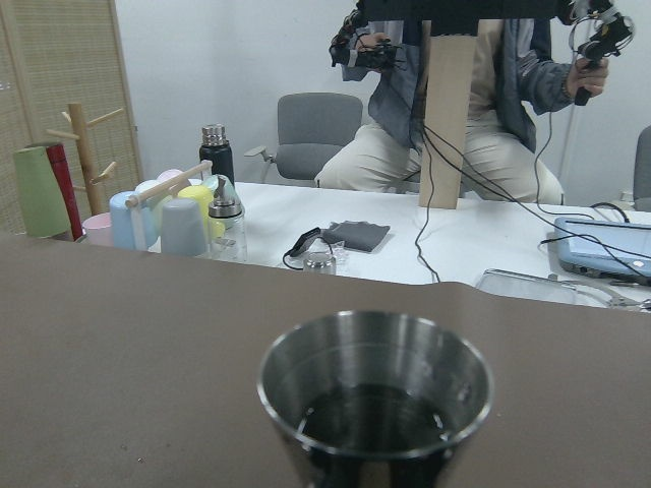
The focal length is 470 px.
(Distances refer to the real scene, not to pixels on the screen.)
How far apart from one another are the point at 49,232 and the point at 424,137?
2.656 ft

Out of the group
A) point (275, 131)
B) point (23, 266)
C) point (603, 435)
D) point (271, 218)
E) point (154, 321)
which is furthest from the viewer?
point (275, 131)

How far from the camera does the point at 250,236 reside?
102.8cm

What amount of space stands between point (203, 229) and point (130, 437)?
421mm

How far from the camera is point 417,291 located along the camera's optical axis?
0.601 metres

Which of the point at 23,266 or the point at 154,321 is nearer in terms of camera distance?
the point at 154,321

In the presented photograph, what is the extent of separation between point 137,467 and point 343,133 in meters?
2.102

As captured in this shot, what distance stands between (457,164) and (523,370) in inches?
29.17

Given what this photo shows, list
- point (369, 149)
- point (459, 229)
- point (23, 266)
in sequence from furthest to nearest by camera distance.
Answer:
point (369, 149), point (459, 229), point (23, 266)

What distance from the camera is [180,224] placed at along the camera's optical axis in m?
0.741

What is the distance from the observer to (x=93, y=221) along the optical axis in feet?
2.828

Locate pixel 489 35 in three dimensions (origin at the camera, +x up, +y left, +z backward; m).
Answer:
(0.613, -0.474, -1.367)

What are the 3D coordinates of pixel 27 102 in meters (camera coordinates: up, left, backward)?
(0.468, 0.965, -1.525)

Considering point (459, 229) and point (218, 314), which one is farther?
point (459, 229)

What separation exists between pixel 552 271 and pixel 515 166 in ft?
1.813

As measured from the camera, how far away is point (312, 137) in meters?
2.364

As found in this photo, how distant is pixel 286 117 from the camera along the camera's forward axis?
7.717ft

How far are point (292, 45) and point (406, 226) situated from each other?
64.14 inches

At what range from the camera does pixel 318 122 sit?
7.634 ft

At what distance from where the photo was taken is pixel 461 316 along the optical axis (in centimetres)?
54.6

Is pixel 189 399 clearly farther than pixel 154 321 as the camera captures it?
No

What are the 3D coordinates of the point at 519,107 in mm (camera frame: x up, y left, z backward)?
(425, -588, -1439)

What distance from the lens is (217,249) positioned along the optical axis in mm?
745
